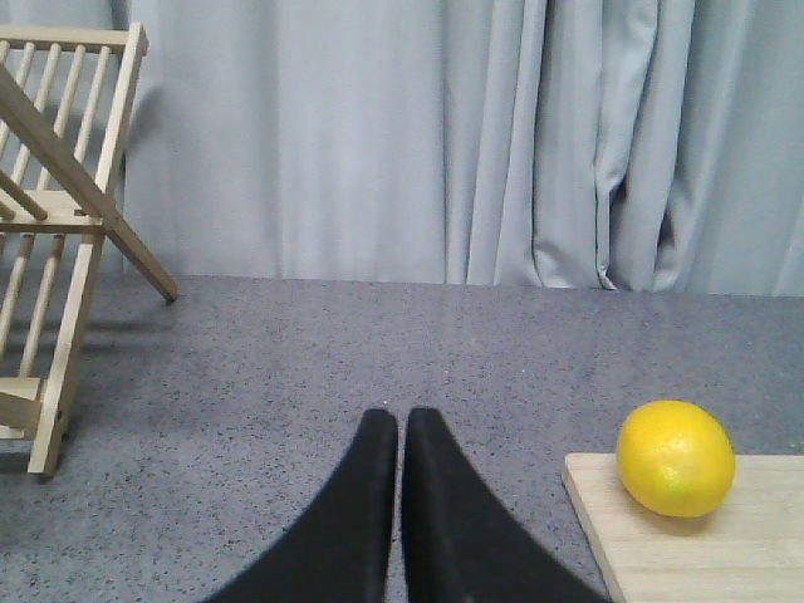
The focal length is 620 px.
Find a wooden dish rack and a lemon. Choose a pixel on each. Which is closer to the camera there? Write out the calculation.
Wooden dish rack: pixel (57, 239), depth ≈ 47.9 cm
Lemon: pixel (675, 457), depth ≈ 35.2 cm
Comparison: 35.2 < 47.9
Answer: lemon
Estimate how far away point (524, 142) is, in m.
0.666
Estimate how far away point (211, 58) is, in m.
0.626
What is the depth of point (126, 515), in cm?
38.6
